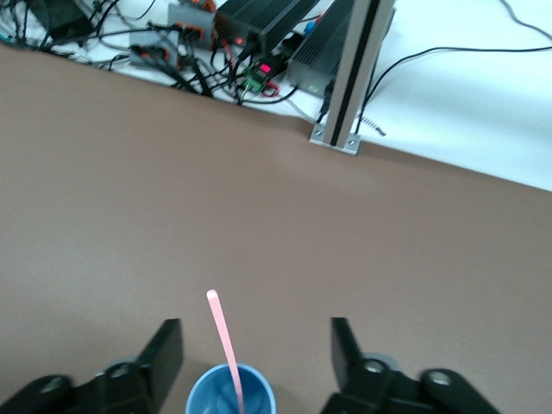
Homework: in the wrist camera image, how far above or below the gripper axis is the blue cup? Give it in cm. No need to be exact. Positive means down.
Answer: +15
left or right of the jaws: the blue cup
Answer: left
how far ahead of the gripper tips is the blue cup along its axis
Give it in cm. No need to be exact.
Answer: 15
